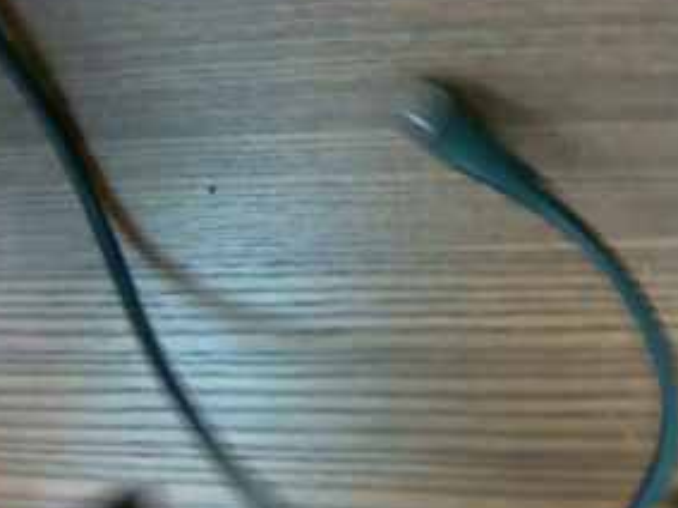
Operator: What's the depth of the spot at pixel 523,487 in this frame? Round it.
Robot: Roughly 27 cm
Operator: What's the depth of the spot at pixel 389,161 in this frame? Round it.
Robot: Roughly 21 cm
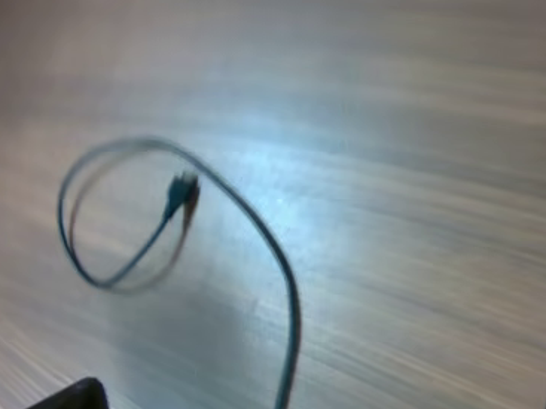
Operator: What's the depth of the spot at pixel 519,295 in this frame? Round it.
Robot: Roughly 31 cm
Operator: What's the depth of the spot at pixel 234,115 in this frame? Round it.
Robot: Roughly 48 cm
